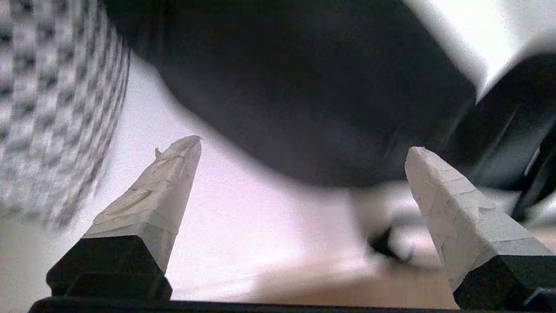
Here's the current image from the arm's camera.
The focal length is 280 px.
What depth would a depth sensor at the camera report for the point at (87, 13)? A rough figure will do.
approximately 21 centimetres
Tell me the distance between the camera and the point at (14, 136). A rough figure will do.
approximately 19 centimetres
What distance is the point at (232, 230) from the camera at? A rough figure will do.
approximately 32 centimetres
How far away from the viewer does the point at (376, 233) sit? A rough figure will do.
approximately 34 centimetres
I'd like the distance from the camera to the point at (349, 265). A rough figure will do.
approximately 32 centimetres
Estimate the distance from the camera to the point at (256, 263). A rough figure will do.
approximately 31 centimetres
